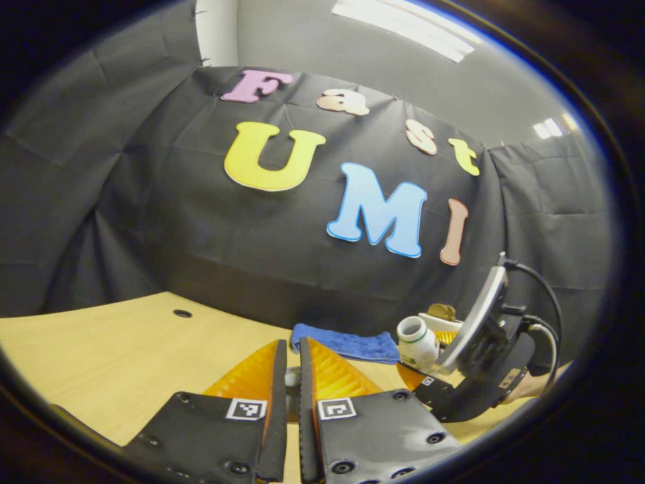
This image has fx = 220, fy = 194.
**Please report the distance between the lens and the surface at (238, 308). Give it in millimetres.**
Close to 652 mm.

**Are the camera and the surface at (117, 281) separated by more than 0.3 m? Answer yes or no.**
yes

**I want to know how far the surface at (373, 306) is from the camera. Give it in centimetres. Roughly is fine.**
It's about 72 cm away.

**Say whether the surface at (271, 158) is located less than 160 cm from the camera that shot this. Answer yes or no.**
yes

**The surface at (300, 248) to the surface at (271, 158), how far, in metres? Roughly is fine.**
It's about 0.40 m.

